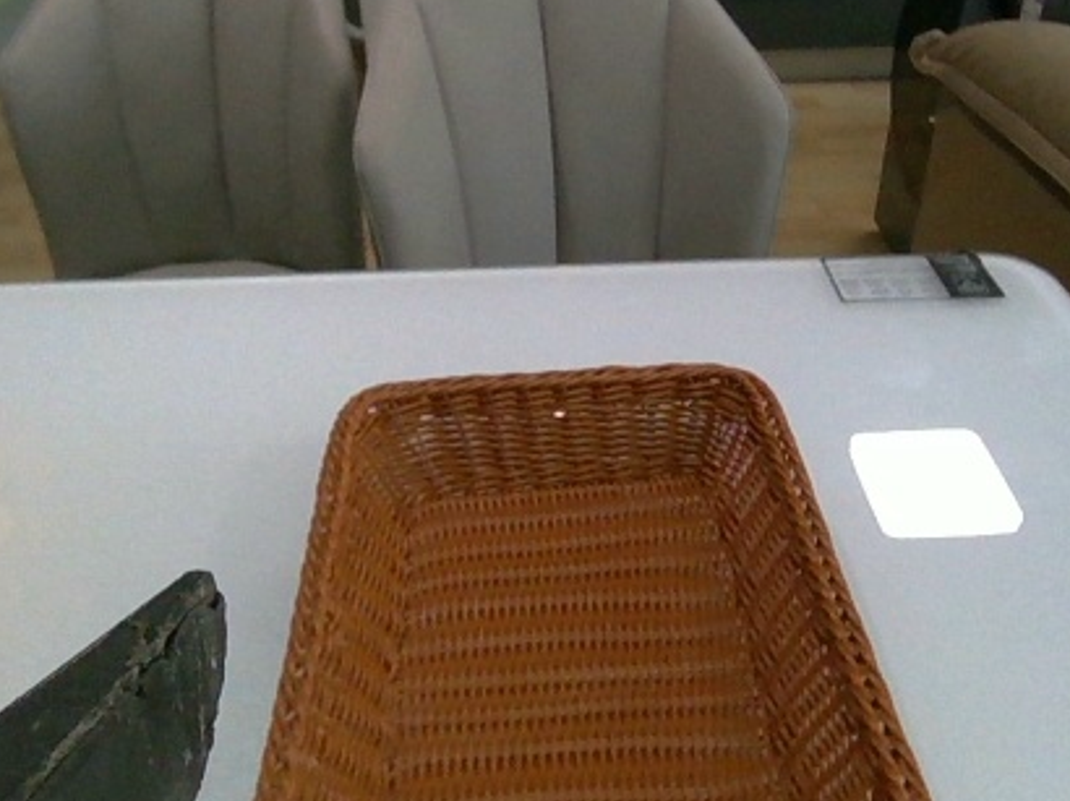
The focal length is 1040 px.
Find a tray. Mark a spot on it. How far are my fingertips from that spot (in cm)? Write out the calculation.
Where the fingertips would meet: pixel (649, 604), depth ~ 10.0 cm
Tray: pixel (583, 737), depth ~ 46.6 cm
Forward = object depth - fingertip depth = 46.6 - 10.0 = 36.6 cm
Right of the fingertips ~ -0.1 cm
Down from the fingertips ~ 14.2 cm
Straight-line distance = sqrt(forward**2 + right**2 + down**2) = sqrt(36.6**2 + (-0.1)**2 + 14.2**2) = 39.3 cm
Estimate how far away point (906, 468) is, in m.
0.641
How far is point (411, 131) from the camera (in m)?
1.075
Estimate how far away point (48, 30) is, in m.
1.300
